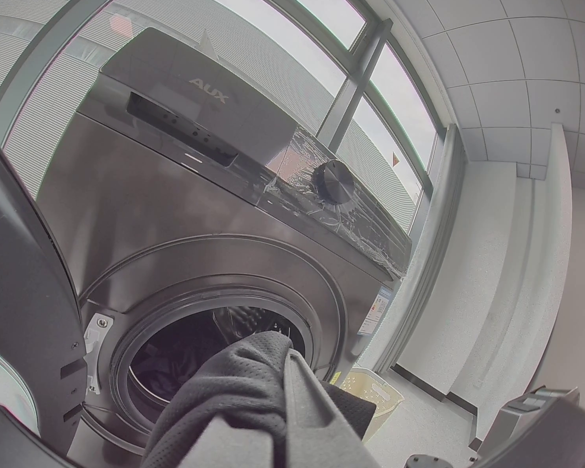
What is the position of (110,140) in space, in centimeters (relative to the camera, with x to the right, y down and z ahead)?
(-16.4, -8.9, 13.5)

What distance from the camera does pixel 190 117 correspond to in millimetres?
161

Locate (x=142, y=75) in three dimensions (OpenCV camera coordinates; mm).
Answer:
(-135, -151, 130)

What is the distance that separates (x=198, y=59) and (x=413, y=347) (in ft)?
8.944

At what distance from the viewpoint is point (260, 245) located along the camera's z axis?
0.238 meters

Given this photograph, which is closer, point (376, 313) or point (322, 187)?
point (322, 187)

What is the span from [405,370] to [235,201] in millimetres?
2646

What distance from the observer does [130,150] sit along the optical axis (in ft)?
0.481

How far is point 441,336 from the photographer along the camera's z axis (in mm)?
1777

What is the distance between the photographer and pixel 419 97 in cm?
172.3

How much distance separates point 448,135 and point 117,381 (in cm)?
304.0

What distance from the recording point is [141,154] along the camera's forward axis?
15.3 cm

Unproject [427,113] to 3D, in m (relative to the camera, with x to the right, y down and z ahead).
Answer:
(1.522, -1.344, 1.863)

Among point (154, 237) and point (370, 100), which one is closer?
point (154, 237)

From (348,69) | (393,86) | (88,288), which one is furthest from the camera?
(393,86)

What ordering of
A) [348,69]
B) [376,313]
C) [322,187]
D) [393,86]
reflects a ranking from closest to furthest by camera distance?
[322,187] < [376,313] < [348,69] < [393,86]

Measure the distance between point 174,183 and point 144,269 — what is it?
0.094 meters

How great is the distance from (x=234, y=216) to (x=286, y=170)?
0.078 metres

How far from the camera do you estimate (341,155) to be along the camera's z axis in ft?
4.201

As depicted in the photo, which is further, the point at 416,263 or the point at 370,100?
the point at 416,263

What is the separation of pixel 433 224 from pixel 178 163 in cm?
219.3

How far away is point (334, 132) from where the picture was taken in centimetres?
107.6

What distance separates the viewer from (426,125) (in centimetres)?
188.9
